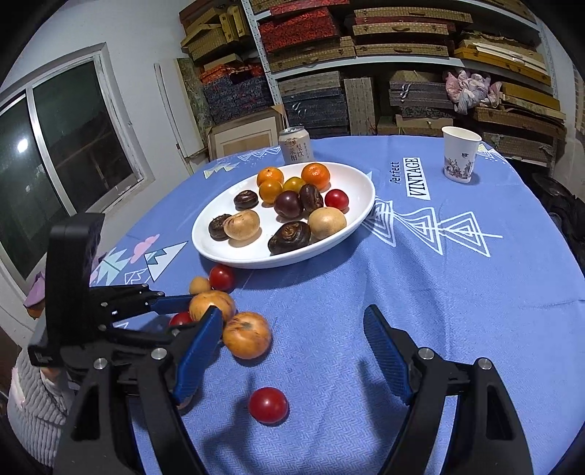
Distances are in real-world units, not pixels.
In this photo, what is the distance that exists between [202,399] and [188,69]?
1990 mm

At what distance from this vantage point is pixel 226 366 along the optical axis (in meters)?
0.174

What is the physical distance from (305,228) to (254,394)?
0.541ft

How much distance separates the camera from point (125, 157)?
3.589 ft

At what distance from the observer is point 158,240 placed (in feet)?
1.287

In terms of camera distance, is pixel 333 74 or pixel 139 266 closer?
pixel 139 266

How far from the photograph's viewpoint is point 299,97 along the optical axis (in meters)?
1.183

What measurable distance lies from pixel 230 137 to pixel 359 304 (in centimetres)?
157.8

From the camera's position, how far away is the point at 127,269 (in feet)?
1.140

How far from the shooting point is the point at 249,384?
0.515 ft

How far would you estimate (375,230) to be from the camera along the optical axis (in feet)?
0.839

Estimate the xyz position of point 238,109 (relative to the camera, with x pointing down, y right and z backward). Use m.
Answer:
(-1.047, -0.411, -1.408)

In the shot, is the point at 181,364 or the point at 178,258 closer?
the point at 181,364

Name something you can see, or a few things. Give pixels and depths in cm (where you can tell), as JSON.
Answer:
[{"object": "white plate", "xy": [350, 179], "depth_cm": 32.7}, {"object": "streaked orange fruit", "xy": [246, 334], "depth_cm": 16.4}, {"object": "small tomato", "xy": [267, 405], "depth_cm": 12.2}, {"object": "drink can", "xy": [295, 144], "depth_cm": 42.0}, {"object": "large orange-yellow fruit", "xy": [210, 303]}, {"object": "paper cup", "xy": [458, 154], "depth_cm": 26.7}]

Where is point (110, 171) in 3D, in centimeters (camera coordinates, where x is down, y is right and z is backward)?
(-50.8, -118.5, -102.7)

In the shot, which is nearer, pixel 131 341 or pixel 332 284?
pixel 131 341

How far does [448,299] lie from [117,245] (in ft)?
2.048

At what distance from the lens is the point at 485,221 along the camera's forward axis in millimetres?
216
